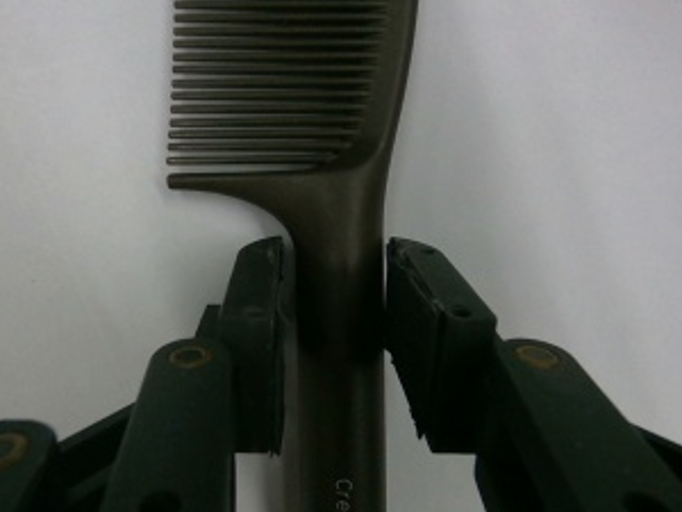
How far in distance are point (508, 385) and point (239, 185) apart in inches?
2.18

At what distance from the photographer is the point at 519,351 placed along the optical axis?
0.234 feet

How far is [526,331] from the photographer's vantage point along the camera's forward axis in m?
0.129

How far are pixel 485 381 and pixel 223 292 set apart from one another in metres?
0.059

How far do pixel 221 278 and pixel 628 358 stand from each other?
0.108 metres

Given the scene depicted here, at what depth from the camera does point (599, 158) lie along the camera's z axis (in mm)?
130

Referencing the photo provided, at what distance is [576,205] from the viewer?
0.130 meters

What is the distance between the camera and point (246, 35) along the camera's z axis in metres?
0.090

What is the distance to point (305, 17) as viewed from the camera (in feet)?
0.294

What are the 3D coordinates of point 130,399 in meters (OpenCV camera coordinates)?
(-0.046, 0.031, 0.104)

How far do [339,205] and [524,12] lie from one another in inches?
2.86

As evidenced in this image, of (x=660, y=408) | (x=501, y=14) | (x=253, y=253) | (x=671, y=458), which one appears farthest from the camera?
(x=660, y=408)

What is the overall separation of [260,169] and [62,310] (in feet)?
0.171

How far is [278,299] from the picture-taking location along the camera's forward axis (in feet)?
0.257

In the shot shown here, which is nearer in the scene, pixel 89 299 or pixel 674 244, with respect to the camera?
pixel 89 299

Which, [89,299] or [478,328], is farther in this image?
[89,299]

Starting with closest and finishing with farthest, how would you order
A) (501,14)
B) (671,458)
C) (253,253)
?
(671,458) < (253,253) < (501,14)

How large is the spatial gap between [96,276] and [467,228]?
0.086 metres

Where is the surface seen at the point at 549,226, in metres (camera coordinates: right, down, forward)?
(0.051, -0.007, 0.128)

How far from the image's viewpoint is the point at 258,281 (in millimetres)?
79

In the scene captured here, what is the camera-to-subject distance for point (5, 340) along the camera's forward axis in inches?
3.80

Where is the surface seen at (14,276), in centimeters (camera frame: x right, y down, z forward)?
(-6.8, 0.4, 9.6)

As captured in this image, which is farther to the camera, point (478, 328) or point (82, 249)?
point (82, 249)
